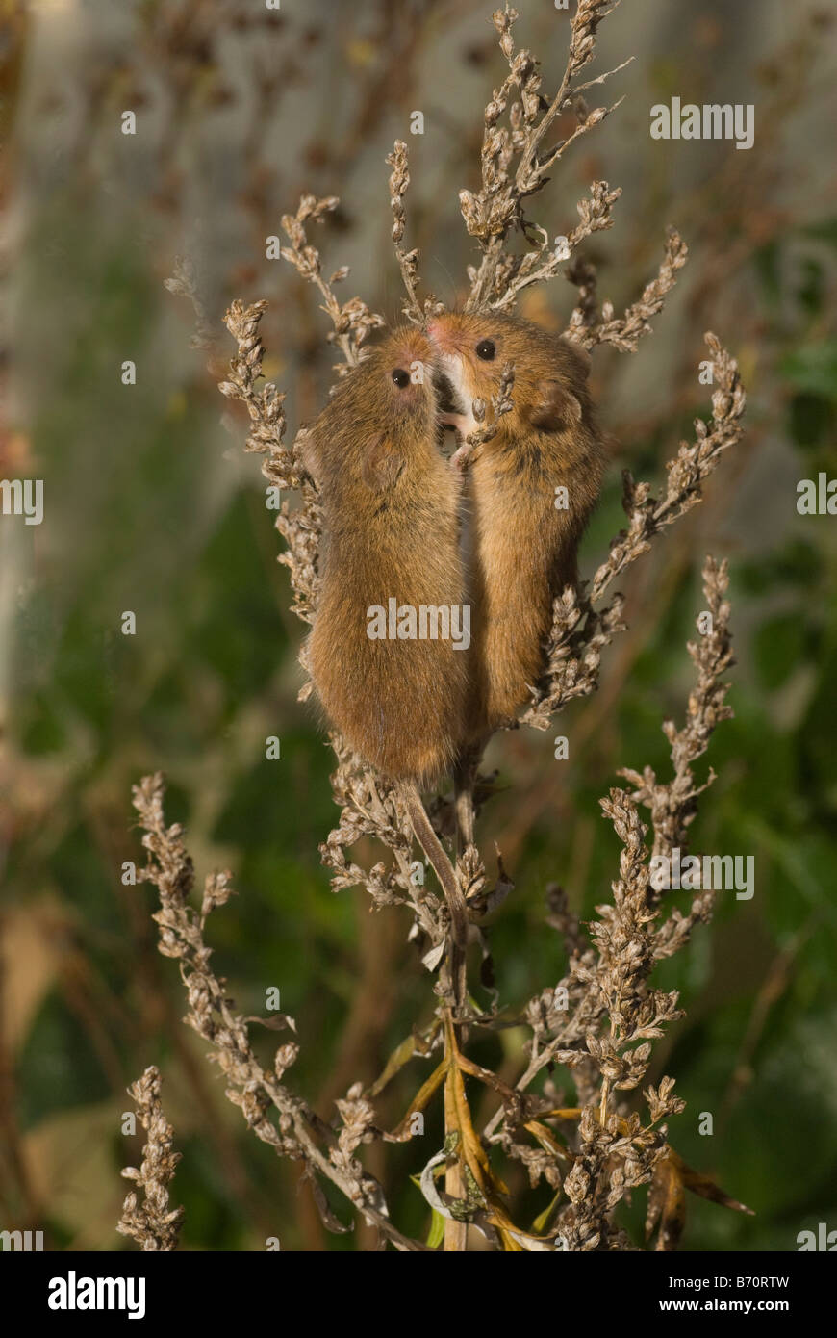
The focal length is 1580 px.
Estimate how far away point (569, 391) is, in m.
0.211
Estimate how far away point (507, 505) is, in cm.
20.6
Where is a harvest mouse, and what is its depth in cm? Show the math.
Position in the image: (394, 583)
Edges: (373, 353), (459, 974)
Apparent size = √((459 − 373)² + (974 − 353)²) = 627 px
Actual size ≈ 8.0 cm
Depth = focal length × actual size / apparent size = 1580 × 8.0 / 627 = 20.2 cm
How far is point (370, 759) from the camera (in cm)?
20.2
